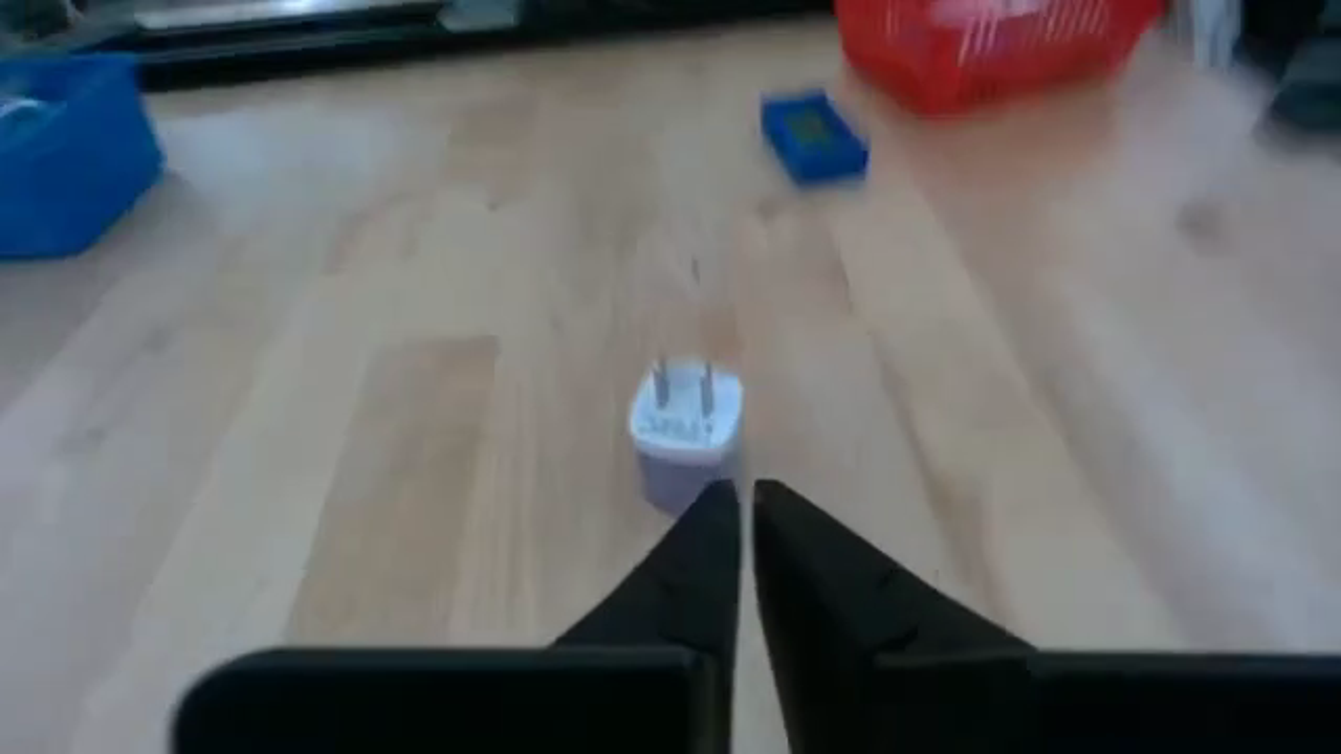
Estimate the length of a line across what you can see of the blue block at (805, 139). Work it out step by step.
Real size ~ 3.9 cm
Edges: (771, 145), (852, 131)
Size in pixels = sqrt((852 - 771)**2 + (145 - 131)**2) = 82 px
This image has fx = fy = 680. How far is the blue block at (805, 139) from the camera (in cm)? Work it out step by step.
Depth = focal length * real size / size in pixels = 680 * 3.9 / 82 = 32.3 cm
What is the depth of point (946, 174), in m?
0.31
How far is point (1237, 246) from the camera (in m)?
0.26
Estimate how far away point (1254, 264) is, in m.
0.25
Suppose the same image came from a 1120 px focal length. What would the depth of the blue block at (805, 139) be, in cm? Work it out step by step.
Depth = focal length * real size / size in pixels = 1120 * 3.9 / 82 = 53.3 cm
